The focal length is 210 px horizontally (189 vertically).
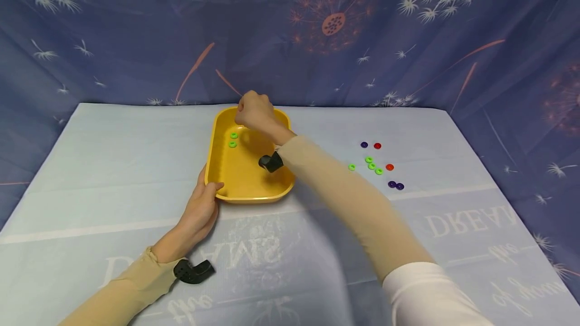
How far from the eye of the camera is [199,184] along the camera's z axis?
36.8cm

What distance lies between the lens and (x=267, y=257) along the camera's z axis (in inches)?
14.76

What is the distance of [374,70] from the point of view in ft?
1.668

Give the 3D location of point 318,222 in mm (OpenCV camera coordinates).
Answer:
(59, 132, 423)

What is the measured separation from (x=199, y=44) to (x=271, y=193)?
1.095ft

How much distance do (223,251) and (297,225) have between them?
144mm

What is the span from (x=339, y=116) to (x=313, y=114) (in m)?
0.073

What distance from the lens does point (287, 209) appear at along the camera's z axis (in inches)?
16.78

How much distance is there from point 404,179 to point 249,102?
394mm

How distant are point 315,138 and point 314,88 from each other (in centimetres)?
13.8

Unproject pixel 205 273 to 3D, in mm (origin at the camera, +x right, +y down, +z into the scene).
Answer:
(-131, 191, 328)

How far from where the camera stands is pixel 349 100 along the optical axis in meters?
0.591

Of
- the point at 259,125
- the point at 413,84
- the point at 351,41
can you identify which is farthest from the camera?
the point at 413,84

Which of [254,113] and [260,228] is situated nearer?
[254,113]

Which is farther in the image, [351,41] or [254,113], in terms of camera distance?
[351,41]

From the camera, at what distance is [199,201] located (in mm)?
335

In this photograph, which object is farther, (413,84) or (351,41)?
(413,84)

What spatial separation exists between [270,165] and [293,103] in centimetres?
28.0

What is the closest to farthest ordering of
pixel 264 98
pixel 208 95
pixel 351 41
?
1. pixel 264 98
2. pixel 351 41
3. pixel 208 95

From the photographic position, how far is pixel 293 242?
39.5 cm

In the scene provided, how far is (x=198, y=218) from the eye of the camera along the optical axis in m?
0.322

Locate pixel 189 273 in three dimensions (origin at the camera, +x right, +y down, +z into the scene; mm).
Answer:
(-150, 184, 317)

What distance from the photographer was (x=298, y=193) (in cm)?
44.7
